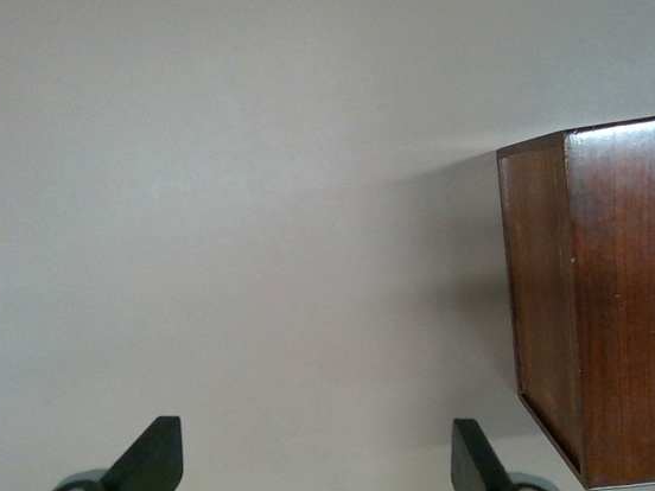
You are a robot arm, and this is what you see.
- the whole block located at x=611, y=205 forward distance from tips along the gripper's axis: 24.4 cm
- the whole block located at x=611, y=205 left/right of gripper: right
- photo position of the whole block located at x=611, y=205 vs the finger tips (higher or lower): higher
